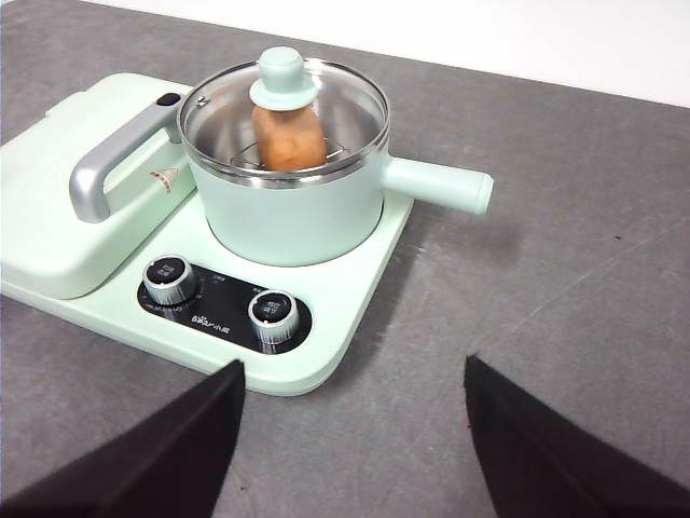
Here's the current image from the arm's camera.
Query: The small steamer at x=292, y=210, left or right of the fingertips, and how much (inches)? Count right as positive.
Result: -1.7
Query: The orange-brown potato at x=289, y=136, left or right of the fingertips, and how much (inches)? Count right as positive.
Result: -1.9
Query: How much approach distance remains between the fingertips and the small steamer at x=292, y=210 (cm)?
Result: 22.2
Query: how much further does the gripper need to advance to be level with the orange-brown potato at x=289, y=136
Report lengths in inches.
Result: 10.5
